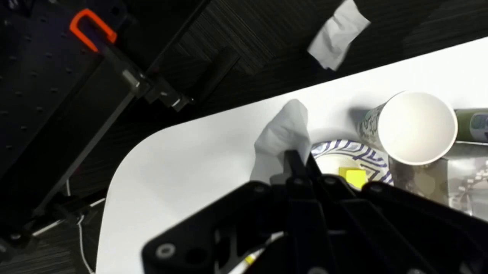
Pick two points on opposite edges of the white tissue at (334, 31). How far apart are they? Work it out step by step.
True span: about 13.3 cm
Opposite edges: (324, 24), (350, 42)
Span in the image = sqrt((350 - 324)^2 + (42 - 24)^2) = 32 px
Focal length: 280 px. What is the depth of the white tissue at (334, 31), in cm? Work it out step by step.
Distance from the camera = focal length * true span / span in the image = 280 * 13.3 / 32 = 116.4 cm
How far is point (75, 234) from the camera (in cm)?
119.9
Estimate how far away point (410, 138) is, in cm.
33.9
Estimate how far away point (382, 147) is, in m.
0.330
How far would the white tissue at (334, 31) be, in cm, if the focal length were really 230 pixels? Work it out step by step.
Distance from the camera = focal length * true span / span in the image = 230 * 13.3 / 32 = 95.6 cm
